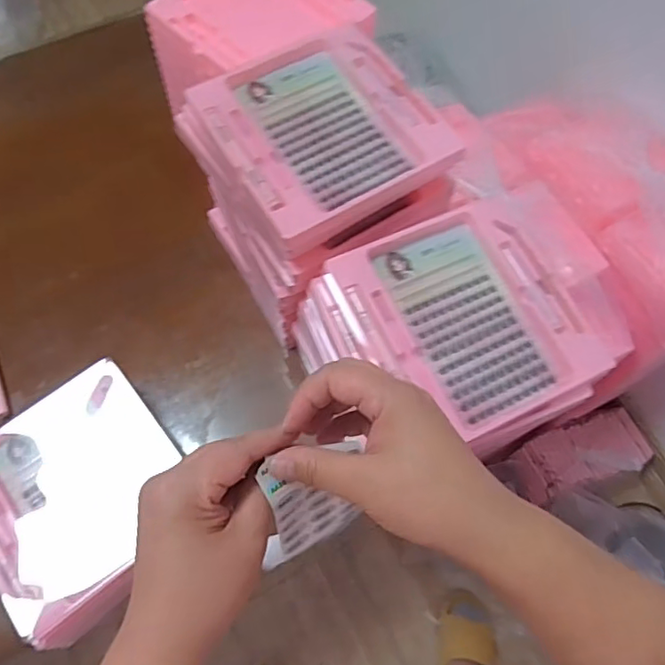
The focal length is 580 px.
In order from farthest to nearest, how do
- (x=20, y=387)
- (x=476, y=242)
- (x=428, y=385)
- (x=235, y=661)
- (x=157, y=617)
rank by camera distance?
(x=235, y=661), (x=20, y=387), (x=476, y=242), (x=428, y=385), (x=157, y=617)

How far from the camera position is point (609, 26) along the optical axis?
1.050 meters

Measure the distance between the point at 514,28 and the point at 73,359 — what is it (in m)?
1.141

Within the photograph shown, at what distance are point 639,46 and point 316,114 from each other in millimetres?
771

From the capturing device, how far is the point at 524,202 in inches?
38.38

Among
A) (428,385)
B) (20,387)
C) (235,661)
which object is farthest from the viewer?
(235,661)

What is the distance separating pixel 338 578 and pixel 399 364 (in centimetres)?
107.6

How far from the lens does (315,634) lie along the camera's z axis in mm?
1351

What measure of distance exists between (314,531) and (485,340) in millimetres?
233

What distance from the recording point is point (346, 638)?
4.381 ft

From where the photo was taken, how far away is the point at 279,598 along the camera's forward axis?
54.60 inches

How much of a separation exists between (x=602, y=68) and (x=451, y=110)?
1.014 feet

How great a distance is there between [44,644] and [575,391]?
526mm

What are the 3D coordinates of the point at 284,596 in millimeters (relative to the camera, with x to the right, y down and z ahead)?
(-114, 634, 1389)

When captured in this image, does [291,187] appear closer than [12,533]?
Yes

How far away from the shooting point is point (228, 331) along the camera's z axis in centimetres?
71.4

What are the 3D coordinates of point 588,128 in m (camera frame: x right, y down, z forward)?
(0.444, -0.353, 1.004)

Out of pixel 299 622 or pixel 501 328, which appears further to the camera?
pixel 299 622

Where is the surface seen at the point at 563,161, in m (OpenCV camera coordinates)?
(0.397, -0.295, 0.998)

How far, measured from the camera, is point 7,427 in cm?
58.9

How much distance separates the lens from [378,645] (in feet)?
4.315

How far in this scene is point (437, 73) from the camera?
146.1 cm

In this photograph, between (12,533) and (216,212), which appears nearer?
(12,533)
